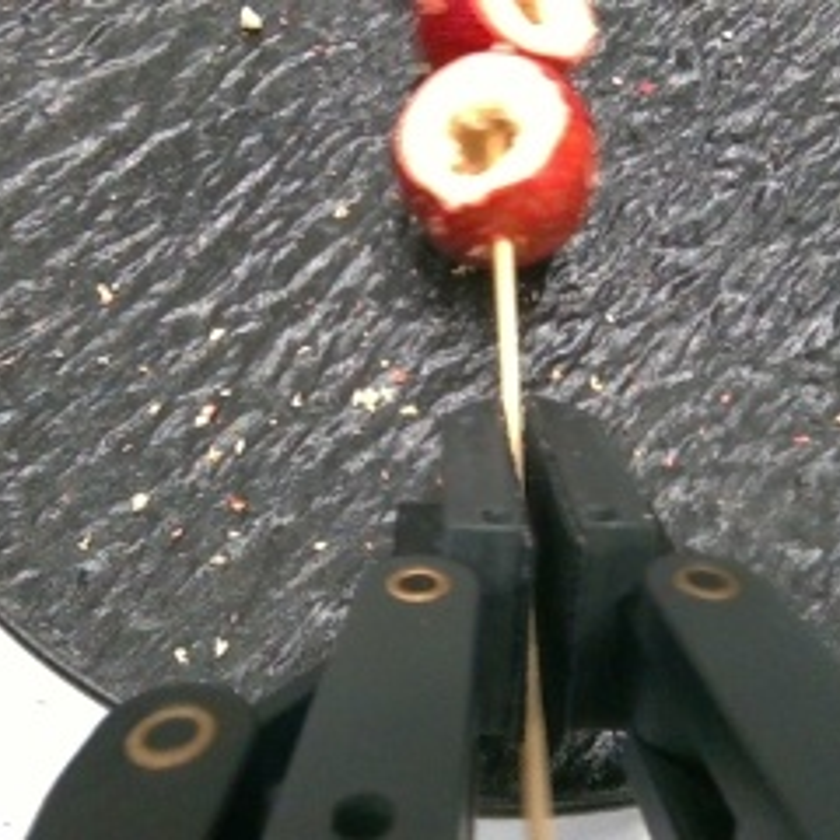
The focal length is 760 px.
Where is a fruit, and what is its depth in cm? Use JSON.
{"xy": [491, 131], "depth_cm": 10.0}
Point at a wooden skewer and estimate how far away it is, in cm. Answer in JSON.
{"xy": [502, 253], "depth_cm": 10.1}
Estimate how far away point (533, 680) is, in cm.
8.4
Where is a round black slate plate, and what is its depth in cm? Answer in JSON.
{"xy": [162, 337], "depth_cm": 12.1}
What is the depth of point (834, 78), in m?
0.137
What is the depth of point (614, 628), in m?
0.075
